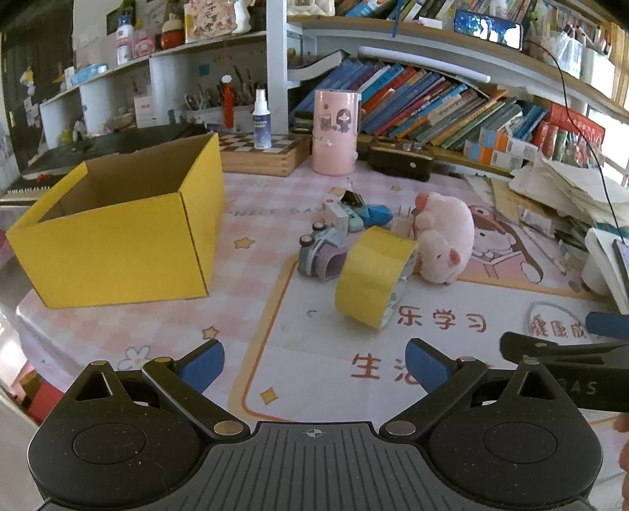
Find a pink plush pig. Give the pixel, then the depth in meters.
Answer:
(444, 240), 0.285 meters

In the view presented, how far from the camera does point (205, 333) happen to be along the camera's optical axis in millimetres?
253

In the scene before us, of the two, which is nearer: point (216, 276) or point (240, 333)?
point (240, 333)

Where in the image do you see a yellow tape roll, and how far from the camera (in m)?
[373, 277], 0.216 m

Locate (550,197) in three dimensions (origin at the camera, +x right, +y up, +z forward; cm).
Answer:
(48.4, 15.2, 45.3)

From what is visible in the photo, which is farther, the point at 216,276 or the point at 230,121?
the point at 230,121

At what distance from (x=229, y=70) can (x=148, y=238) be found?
857 millimetres

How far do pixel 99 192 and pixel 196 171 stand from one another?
25.3 centimetres

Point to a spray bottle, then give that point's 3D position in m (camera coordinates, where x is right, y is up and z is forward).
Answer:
[261, 120], at (-0.101, 0.276, 0.483)

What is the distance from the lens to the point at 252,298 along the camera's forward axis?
0.950 feet

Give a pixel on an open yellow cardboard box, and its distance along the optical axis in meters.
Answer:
(118, 232), 0.215 meters

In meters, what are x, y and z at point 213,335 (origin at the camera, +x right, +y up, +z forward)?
(-0.094, -0.059, 0.252)

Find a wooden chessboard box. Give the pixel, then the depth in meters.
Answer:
(259, 155), 0.512 meters

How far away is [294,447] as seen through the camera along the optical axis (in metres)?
0.055

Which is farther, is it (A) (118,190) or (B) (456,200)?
(A) (118,190)

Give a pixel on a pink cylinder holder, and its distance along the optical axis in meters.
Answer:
(335,132), 0.481 meters

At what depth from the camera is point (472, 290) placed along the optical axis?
0.306m

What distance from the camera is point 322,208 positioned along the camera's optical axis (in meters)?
0.434

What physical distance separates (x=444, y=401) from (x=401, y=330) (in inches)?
7.88

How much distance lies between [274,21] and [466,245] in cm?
57.9

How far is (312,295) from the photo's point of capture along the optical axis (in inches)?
11.64

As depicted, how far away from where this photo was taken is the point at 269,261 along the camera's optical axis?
1.105 feet

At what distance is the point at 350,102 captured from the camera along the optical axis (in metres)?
0.448
